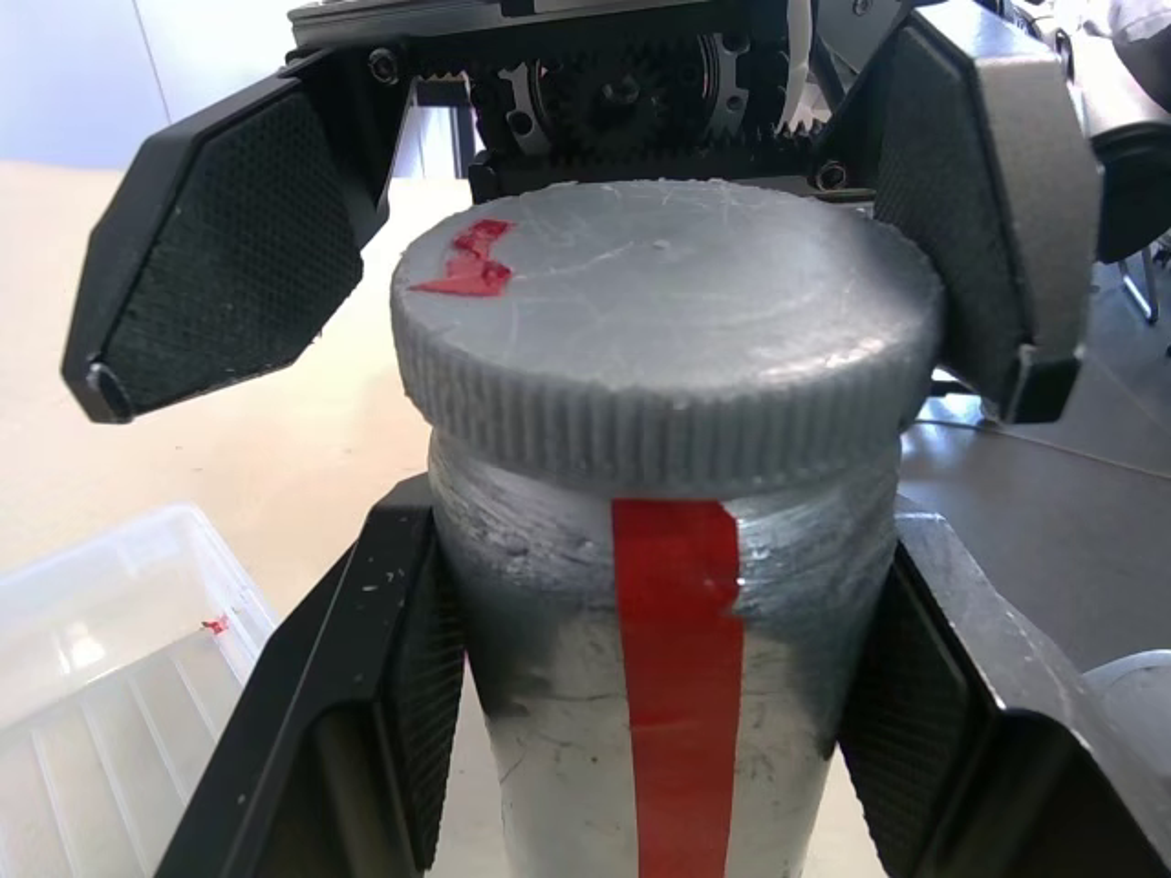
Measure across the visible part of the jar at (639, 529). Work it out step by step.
Real size ≈ 4.2 cm
Endpoints: (440, 529), (893, 529)
Size in pixels = 893 - 440 = 453 px
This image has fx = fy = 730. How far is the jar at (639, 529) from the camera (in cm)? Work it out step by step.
Distance from the camera = focal length × real size / size in pixels = 730 × 4.2 / 453 = 6.8 cm
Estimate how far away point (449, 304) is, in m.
0.061
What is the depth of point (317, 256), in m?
0.091
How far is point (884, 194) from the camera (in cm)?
8.2
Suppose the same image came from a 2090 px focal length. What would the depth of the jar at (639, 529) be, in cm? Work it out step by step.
Distance from the camera = focal length × real size / size in pixels = 2090 × 4.2 / 453 = 19.4 cm
